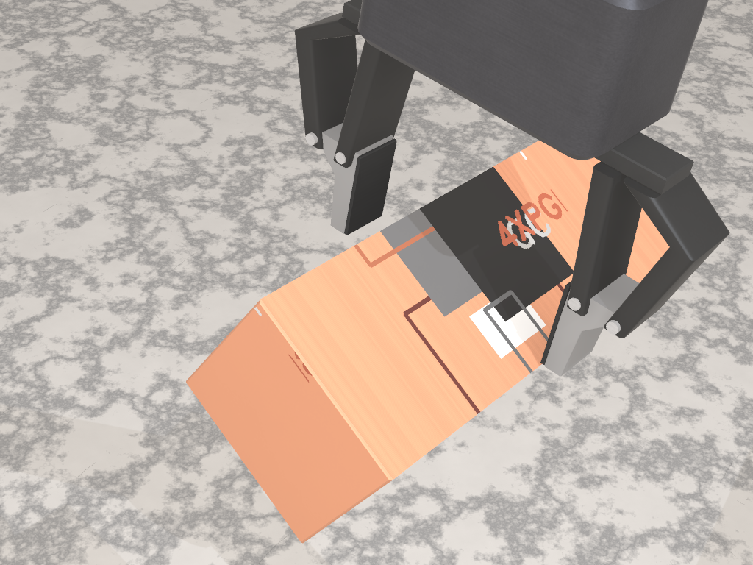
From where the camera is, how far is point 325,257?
1830 mm

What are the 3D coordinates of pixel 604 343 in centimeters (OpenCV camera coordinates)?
(30.4, 8.1, 170.2)

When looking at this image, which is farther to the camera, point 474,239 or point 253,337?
point 474,239

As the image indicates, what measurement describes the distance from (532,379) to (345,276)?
1.240 metres

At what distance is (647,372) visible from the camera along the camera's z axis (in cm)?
165.8

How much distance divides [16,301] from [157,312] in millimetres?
191

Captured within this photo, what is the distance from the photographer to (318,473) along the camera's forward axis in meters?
0.415

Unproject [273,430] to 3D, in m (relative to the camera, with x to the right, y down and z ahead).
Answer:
(-0.034, 0.049, 0.422)

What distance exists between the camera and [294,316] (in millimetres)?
402

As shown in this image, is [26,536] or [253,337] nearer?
[253,337]

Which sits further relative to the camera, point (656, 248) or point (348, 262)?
point (656, 248)

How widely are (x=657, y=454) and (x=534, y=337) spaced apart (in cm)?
113.9

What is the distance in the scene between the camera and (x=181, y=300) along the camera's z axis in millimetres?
1734

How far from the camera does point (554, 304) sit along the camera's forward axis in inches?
18.17

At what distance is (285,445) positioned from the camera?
421 mm

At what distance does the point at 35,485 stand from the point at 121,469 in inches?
3.82

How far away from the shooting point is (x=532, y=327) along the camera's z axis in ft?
1.478
